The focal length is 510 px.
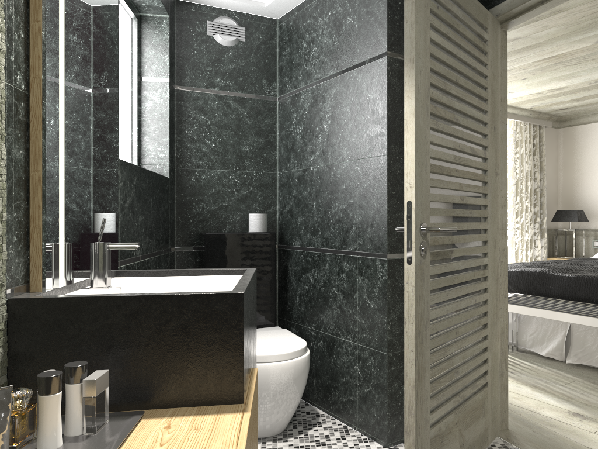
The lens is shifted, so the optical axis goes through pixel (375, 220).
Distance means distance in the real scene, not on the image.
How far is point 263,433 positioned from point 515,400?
175 centimetres

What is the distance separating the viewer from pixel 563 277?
463cm

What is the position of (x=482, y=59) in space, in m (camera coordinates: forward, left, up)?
(2.78, -0.58, 0.88)

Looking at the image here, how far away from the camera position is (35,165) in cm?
149

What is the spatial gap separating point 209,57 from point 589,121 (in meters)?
5.77

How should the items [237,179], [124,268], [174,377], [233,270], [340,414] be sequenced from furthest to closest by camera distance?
1. [237,179]
2. [340,414]
3. [124,268]
4. [233,270]
5. [174,377]

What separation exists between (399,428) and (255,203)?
190cm

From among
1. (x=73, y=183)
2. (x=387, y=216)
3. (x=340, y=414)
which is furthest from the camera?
(x=340, y=414)

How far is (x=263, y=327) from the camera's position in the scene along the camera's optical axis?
11.8ft

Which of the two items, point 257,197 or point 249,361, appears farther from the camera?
point 257,197

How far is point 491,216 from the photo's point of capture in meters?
2.90

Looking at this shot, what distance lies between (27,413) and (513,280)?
24.7 metres

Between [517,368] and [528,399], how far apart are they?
2.53 ft

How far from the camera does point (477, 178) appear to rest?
272cm

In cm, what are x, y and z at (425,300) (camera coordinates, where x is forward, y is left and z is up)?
(222, -22, -35)

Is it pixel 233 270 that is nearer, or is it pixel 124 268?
pixel 233 270

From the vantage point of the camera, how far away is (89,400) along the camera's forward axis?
5470 mm

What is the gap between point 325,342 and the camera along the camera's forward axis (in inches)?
132

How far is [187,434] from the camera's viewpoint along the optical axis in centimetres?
127

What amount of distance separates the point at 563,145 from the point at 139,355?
7.51 m

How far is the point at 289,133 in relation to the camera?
3.74m

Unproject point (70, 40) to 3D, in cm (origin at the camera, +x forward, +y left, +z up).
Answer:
(168, 100, 59)
